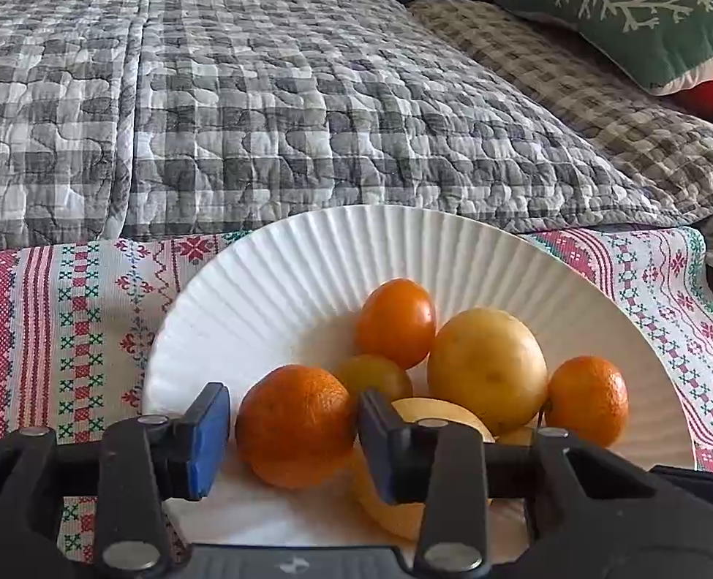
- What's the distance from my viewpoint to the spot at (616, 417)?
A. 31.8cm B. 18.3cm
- B
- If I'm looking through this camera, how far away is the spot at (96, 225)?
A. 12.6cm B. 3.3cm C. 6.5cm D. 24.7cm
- D
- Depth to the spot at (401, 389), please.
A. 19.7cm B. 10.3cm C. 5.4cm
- A
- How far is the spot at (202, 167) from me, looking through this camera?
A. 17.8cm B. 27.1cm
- B
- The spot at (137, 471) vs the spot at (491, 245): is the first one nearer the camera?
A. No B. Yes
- B
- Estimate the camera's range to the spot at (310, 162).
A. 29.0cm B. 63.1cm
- A
